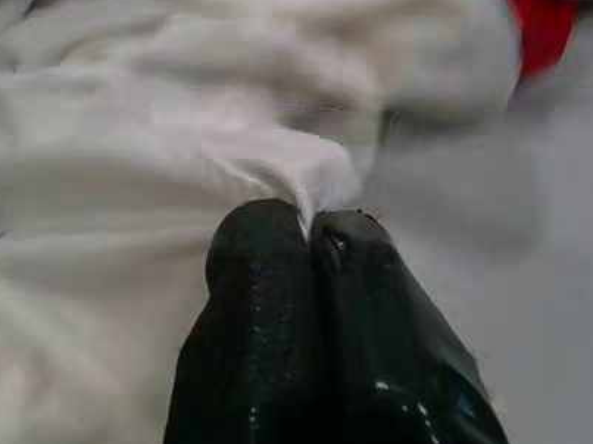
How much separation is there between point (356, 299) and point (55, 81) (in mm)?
163

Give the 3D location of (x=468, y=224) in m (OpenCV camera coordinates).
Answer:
(0.059, 0.001, 0.208)

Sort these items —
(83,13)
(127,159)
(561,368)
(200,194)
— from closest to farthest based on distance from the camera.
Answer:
(200,194)
(127,159)
(561,368)
(83,13)

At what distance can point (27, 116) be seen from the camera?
0.614 feet

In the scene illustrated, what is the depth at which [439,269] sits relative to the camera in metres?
0.200

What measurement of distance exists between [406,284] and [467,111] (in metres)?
0.155

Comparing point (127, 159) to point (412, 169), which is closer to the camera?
point (127, 159)

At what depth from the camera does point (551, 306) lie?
188 millimetres

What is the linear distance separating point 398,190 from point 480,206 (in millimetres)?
29

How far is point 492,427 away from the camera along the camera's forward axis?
0.064m

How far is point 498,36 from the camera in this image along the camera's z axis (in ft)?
0.610

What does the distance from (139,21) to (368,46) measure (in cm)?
8.4

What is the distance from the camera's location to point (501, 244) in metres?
0.202

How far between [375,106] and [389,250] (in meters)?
0.126

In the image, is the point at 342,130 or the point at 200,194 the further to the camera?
the point at 342,130

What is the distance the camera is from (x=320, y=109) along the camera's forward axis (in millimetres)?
211

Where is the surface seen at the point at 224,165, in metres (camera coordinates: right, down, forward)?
(-0.013, -0.010, 0.107)

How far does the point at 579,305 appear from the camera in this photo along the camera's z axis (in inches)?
7.38

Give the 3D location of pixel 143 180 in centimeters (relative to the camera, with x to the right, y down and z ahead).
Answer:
(-3.5, -0.9, 13.2)

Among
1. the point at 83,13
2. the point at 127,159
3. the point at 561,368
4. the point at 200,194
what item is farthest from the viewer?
the point at 83,13

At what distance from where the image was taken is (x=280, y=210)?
91 mm

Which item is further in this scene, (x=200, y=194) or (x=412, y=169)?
(x=412, y=169)
